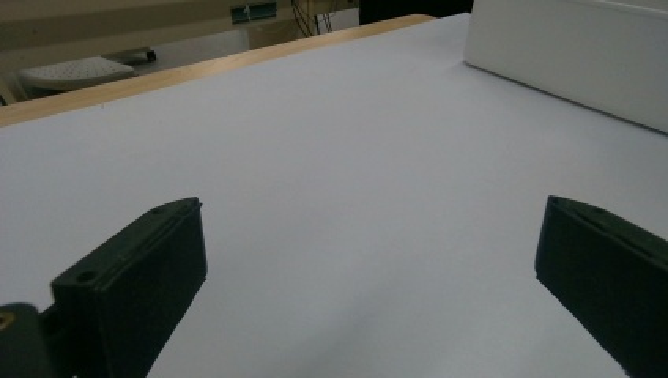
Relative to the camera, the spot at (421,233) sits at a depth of 214 mm.
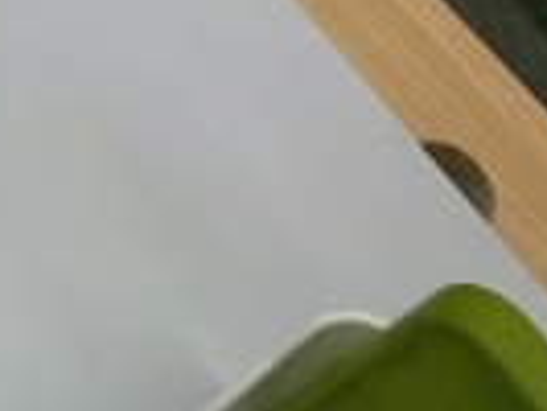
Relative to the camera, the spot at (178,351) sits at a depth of 316 mm.
